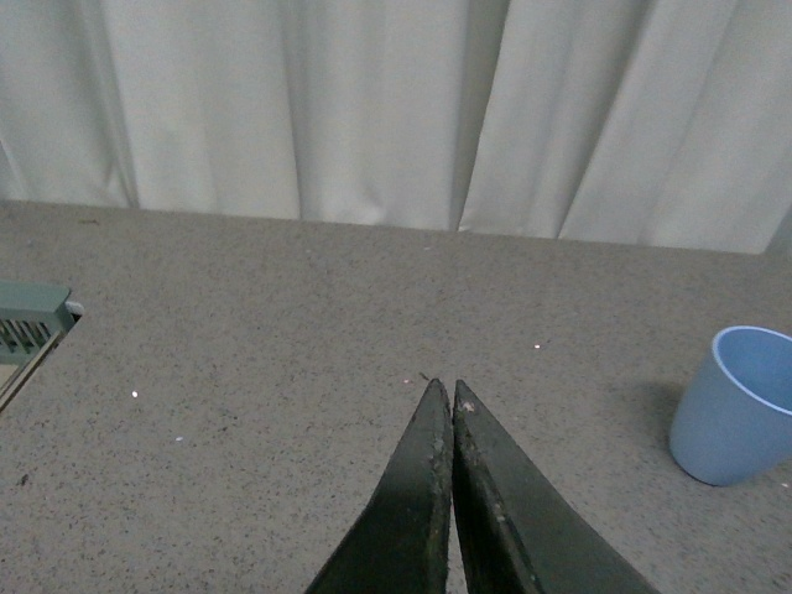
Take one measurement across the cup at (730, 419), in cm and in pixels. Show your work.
True size ≈ 11.3 cm
Endpoints: (730, 327), (730, 484)
Size in the image = 484 − 327 = 157 px
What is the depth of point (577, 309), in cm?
51.1
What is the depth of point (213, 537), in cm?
31.1
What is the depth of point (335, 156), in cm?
56.9
